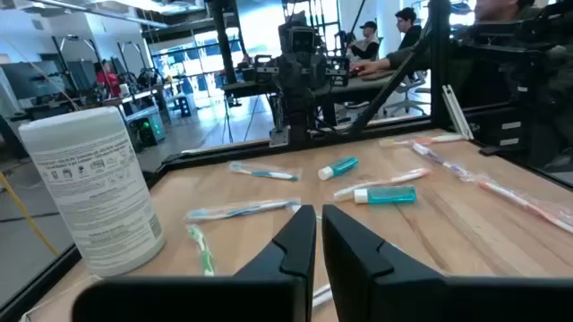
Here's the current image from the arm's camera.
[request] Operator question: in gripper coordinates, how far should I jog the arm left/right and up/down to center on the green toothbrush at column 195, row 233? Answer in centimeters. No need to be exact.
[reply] left 15 / down 19
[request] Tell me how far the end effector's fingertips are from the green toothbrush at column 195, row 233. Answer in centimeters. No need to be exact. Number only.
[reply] 37
